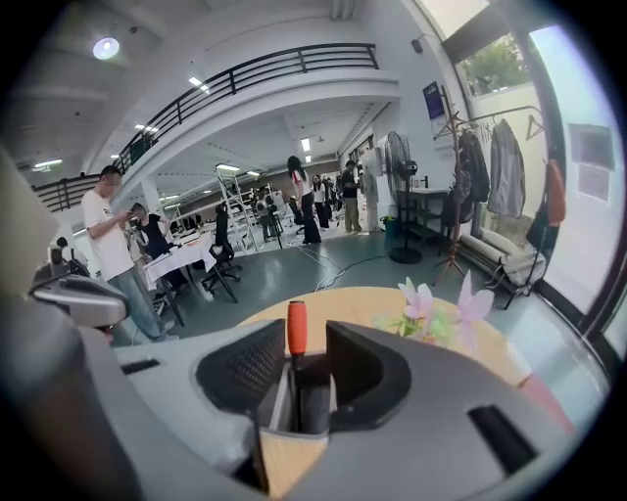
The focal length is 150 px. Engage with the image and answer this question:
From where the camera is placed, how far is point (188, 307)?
154.2 centimetres

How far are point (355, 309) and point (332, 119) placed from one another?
163.05 inches

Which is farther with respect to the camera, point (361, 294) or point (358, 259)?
point (358, 259)

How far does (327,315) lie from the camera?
30.8 cm

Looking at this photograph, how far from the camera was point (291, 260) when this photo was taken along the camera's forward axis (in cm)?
226.2

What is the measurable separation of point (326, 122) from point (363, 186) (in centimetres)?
189.6

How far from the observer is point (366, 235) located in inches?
102.21

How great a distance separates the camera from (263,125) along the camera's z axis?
2.446m

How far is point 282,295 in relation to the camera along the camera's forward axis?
5.027 ft

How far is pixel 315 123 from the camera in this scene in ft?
9.493

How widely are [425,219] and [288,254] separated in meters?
2.116

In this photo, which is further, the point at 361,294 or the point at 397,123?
the point at 397,123

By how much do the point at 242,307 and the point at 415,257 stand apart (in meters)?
2.033

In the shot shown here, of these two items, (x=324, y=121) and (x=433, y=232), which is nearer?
(x=433, y=232)

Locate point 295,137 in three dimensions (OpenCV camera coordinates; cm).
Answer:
(-28.4, -280.4, 315.2)

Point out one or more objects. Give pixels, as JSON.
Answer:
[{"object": "screwdriver", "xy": [296, 328]}]

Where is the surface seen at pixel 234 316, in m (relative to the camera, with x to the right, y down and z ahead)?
(-0.725, 0.671, 1.330)

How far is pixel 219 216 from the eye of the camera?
1858 mm
